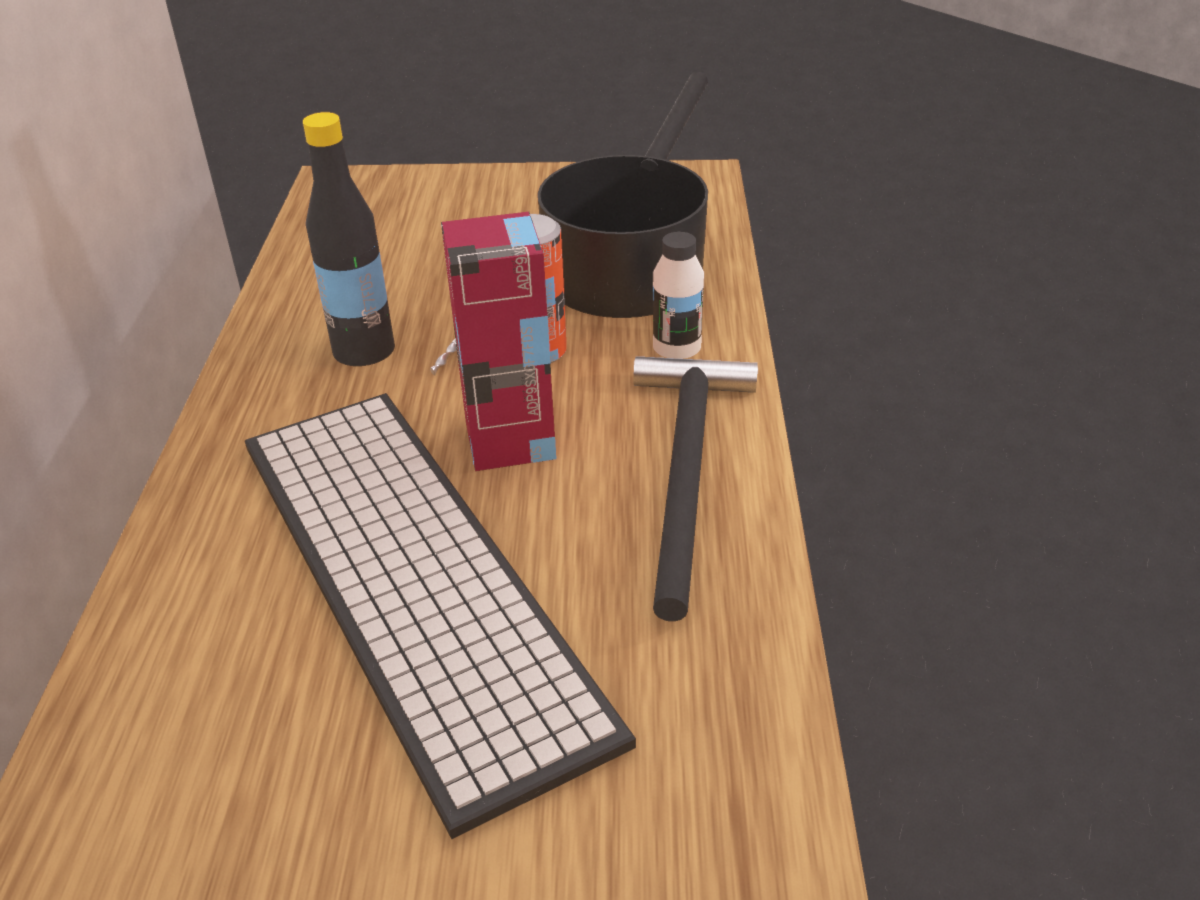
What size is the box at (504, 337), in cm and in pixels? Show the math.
Physical span ≈ 20.8 cm
Opposite edges: (489, 216), (520, 464)
Span in pixels = √((520 − 489)² + (464 − 216)²) = 250 px
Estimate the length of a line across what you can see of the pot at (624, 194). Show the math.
Physical span ≈ 17.2 cm
Opposite edges: (538, 194), (707, 194)
Span in pixels = 707 − 538 = 169 px
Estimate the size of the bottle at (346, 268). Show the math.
Physical span ≈ 23.4 cm
Opposite edges: (321, 113), (363, 365)
Span in pixels = √((363 − 321)² + (365 − 113)²) = 255 px
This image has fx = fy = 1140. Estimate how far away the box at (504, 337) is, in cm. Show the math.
Depth = focal length × physical span / span in pixels = 1140 × 20.8 / 250 = 94.8 cm
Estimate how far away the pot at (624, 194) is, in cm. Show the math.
Depth = focal length × physical span / span in pixels = 1140 × 17.2 / 169 = 116.0 cm
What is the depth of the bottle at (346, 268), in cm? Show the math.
Depth = focal length × physical span / span in pixels = 1140 × 23.4 / 255 = 104.6 cm
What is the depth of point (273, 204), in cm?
298.3
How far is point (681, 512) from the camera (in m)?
0.875
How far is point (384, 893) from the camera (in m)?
0.666
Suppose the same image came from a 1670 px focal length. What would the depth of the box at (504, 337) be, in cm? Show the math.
Depth = focal length × physical span / span in pixels = 1670 × 20.8 / 250 = 138.9 cm
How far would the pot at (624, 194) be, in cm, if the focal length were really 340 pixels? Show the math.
Depth = focal length × physical span / span in pixels = 340 × 17.2 / 169 = 34.6 cm
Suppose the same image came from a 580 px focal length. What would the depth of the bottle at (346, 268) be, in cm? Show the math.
Depth = focal length × physical span / span in pixels = 580 × 23.4 / 255 = 53.2 cm
